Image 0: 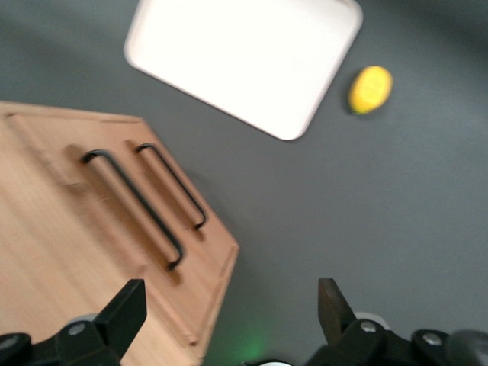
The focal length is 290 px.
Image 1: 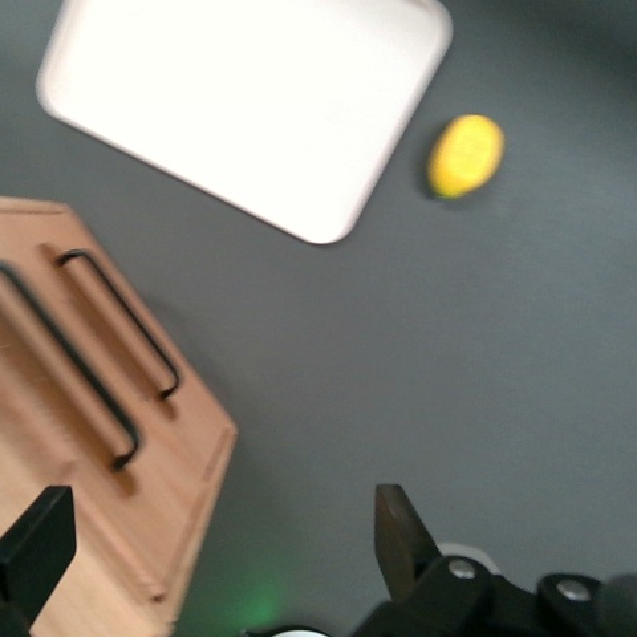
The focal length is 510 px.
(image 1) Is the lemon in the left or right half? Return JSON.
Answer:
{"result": "right"}
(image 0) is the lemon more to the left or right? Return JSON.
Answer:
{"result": "right"}
